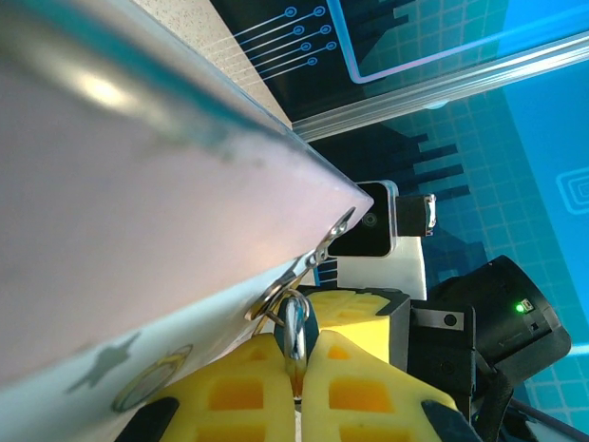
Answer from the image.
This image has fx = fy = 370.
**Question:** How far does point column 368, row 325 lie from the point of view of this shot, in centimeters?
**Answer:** I'd say 13.5 cm.

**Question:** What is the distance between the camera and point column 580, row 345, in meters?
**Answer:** Close to 0.559 m.

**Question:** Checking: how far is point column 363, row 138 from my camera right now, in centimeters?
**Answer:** It's 77.4 cm away.

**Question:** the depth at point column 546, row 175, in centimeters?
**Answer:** Depth: 63.8 cm.

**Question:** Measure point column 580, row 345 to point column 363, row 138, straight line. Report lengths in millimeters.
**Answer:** 513 mm

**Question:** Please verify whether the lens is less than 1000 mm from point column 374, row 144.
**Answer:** yes

